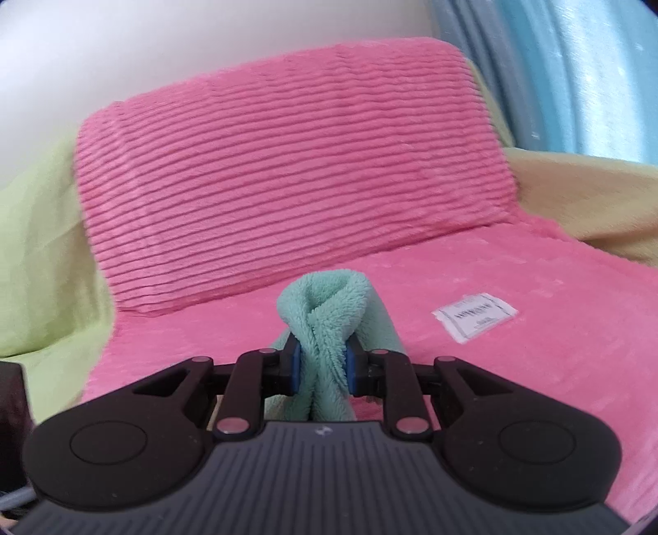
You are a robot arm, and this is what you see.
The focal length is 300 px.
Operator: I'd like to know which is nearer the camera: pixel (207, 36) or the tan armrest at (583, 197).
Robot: That would be the tan armrest at (583, 197).
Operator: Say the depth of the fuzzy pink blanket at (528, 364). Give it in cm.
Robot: Maybe 22.3 centimeters.
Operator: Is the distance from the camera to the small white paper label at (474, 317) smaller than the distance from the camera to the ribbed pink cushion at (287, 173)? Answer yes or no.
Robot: Yes.
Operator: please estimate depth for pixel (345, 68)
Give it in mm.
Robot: Close to 508 millimeters.
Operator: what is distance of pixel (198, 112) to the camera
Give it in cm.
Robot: Around 46.2 centimeters.
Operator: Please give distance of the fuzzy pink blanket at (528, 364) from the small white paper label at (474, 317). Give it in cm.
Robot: Just about 9.8 centimeters.
